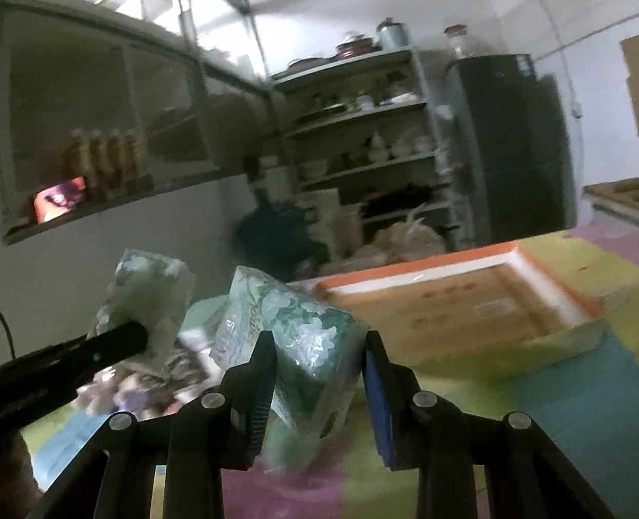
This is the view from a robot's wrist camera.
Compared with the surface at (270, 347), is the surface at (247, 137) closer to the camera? No.
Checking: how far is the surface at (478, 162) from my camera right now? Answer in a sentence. That's 1.69 m.
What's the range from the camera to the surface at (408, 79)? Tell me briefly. Roughly 1.93 m from the viewpoint.
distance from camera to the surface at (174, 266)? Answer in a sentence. The surface at (174, 266) sits about 0.19 m away.
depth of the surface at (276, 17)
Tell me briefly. Somewhere near 2.01 m.
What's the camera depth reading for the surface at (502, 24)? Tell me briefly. 1.68 m, roughly.
